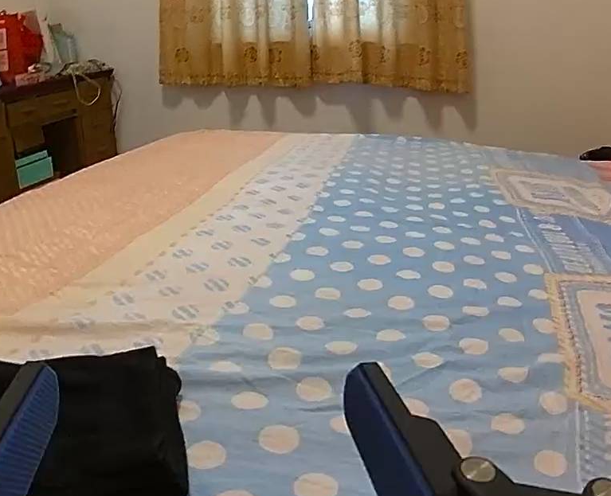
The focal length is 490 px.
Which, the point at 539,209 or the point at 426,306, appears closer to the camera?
the point at 426,306

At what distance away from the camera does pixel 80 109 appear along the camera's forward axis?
2.26m

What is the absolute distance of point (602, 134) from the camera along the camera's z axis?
1990 millimetres

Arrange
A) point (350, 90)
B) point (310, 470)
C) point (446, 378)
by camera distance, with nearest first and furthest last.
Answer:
point (310, 470)
point (446, 378)
point (350, 90)

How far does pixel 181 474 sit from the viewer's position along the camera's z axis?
309 mm

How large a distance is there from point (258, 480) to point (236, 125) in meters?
2.31

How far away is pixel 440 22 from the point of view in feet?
6.51

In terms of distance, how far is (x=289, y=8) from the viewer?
2121 mm

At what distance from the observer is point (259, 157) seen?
1.25 m

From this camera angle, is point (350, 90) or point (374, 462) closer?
point (374, 462)

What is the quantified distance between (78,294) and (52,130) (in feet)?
6.99

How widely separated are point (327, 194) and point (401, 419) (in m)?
0.86

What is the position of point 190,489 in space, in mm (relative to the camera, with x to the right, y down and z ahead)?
(-75, 174, 314)

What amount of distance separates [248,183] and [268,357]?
1.983 ft

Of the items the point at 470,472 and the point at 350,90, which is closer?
the point at 470,472

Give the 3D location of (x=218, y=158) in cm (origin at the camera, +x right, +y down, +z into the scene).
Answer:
(-21.9, -22.9, 122.8)

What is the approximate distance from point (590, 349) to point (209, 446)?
412mm

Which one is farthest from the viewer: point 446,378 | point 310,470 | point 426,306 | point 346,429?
point 426,306

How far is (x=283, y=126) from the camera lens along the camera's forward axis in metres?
2.42

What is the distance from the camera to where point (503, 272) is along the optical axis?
0.64 metres

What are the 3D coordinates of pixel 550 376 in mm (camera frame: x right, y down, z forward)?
(250, 125, 433)

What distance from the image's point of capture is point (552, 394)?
16.15 inches

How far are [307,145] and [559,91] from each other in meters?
1.41
